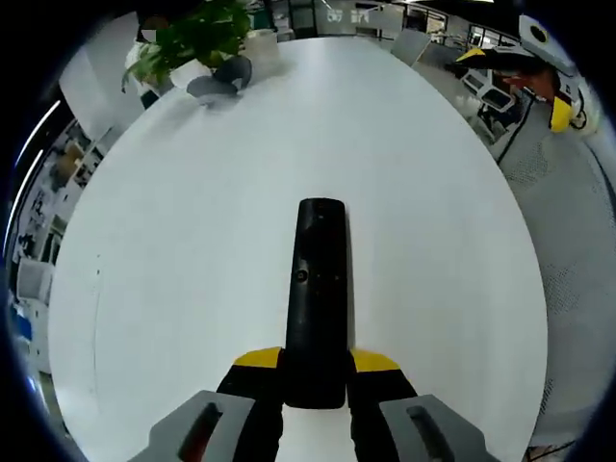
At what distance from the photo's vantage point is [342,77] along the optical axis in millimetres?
322

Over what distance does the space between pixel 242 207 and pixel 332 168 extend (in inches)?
3.92

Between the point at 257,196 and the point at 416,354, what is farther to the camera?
the point at 257,196

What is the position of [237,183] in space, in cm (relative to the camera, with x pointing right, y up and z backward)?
(-8.9, 6.9, -20.3)

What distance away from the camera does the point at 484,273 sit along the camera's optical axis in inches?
5.53

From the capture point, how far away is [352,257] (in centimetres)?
15.9

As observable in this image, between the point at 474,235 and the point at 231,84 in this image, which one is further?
the point at 231,84

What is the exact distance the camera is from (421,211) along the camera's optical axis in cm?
17.1

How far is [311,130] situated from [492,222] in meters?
0.244

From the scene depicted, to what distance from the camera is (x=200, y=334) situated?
0.458 ft

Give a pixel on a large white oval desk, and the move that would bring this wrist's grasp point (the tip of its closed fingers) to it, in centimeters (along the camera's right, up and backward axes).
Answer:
[192, 241], offset (-12.4, 5.6, -5.4)

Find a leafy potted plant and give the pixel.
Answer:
(192, 38)

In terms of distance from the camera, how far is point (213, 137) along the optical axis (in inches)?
10.04

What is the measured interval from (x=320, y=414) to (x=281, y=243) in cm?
14.0

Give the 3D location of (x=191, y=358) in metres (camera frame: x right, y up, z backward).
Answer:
(-0.110, -0.097, -0.131)

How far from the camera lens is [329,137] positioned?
22.4 cm

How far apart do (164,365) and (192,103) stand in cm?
58.2

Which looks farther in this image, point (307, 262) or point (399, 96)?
point (399, 96)

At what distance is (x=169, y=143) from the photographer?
0.908 ft

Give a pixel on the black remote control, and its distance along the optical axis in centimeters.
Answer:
(318, 298), 11.9 centimeters
